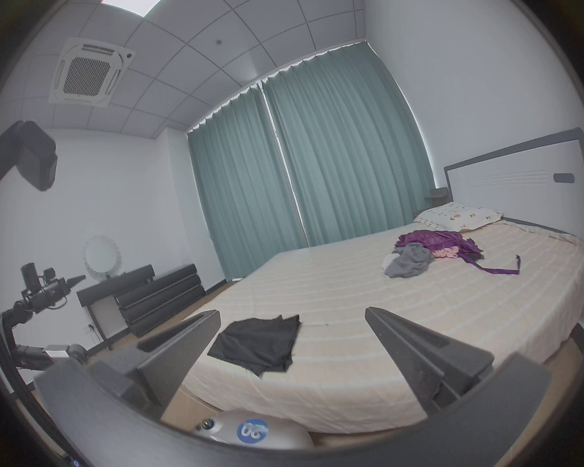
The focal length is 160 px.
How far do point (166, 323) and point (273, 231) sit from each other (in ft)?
6.16

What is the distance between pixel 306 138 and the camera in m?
1.79

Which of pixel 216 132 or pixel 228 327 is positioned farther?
pixel 216 132

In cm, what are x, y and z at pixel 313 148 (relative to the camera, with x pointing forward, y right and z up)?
(179.5, 26.5, 101.2)

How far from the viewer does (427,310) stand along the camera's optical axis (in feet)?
1.22

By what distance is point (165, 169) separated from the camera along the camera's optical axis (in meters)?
2.09

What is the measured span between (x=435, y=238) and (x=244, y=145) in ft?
7.81

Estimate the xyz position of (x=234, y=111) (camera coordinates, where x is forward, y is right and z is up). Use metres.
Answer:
(2.025, -0.870, 1.867)

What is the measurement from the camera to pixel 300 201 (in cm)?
197.7

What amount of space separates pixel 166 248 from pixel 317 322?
263.0 centimetres

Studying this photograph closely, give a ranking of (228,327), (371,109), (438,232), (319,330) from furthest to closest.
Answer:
1. (371,109)
2. (438,232)
3. (228,327)
4. (319,330)

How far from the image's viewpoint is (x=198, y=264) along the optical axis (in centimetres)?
226.2

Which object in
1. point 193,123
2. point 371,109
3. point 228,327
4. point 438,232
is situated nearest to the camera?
point 228,327

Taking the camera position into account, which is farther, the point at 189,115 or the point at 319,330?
the point at 189,115

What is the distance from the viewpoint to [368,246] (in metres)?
1.18

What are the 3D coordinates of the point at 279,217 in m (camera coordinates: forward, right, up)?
(2.118, -0.167, 0.217)

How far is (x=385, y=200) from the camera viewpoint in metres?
1.67

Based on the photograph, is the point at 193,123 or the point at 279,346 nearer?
the point at 279,346

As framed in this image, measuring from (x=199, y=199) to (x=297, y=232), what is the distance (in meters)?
1.82

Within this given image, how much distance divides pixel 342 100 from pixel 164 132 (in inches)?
111.42

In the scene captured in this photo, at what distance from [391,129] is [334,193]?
103.4 cm

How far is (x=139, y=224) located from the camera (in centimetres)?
179.2

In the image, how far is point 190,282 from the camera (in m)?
2.08
